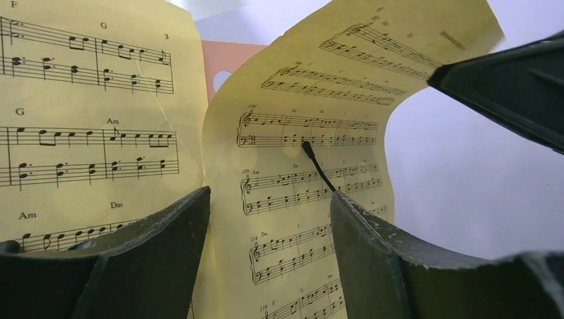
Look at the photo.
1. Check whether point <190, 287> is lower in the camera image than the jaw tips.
Yes.
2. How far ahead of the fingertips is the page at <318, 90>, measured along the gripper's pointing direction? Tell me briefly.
Estimated 7.2 cm.
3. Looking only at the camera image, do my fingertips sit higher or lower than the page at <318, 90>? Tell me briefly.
The fingertips are lower in the camera image.
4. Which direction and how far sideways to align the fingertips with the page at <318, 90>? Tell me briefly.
For the page at <318, 90>: 2.9 cm right.
